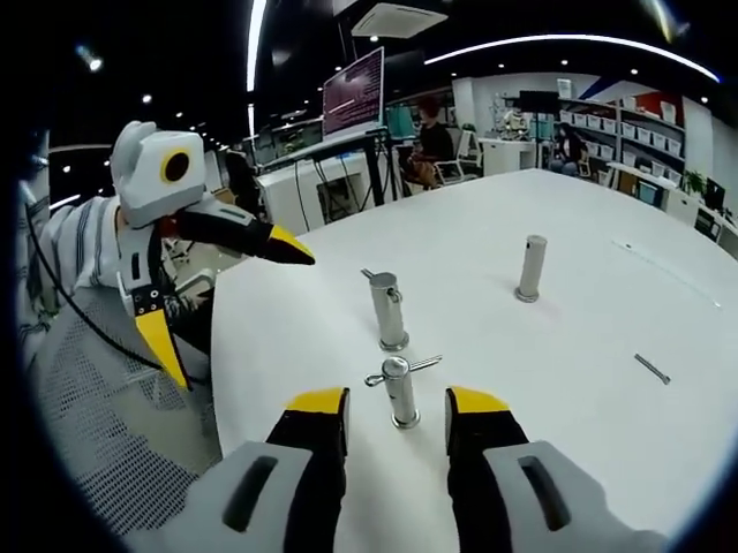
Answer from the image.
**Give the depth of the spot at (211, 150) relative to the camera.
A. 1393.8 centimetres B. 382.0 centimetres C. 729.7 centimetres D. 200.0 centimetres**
B

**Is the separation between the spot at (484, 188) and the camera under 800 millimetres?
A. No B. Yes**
B

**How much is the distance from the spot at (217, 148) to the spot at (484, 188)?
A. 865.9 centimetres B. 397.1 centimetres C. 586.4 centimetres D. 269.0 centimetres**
C

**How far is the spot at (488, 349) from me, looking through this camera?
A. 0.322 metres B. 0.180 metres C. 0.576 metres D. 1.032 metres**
B

